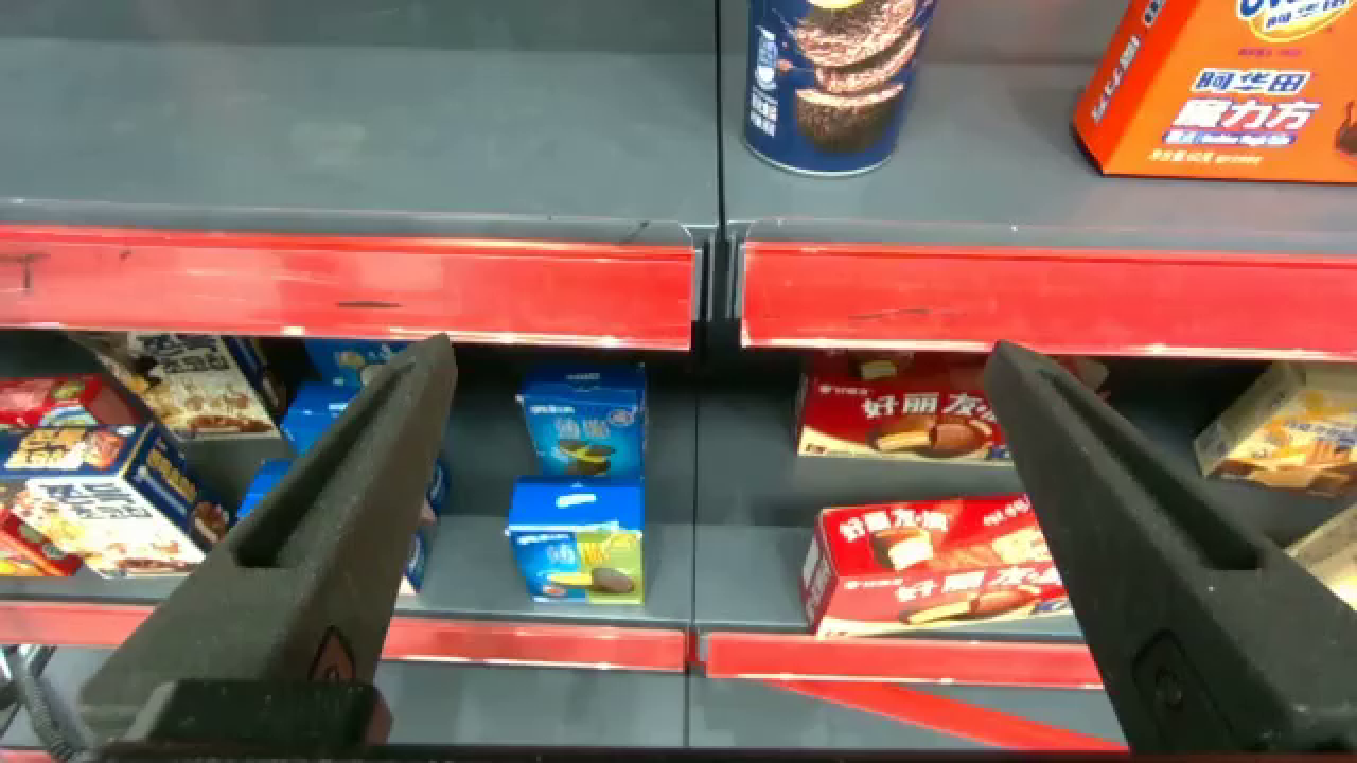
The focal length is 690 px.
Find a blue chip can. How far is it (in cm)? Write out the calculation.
Pixel: (836, 79)
Endpoints: (749, 86), (908, 86)
Span in pixels = 908 - 749 = 159 px
Physical span ≈ 5.9 cm
Distance from the camera = focal length * physical span / span in pixels = 690 * 5.9 / 159 = 25.6 cm
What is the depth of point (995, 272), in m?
0.256
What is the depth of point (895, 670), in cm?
55.6
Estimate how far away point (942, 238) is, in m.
0.259
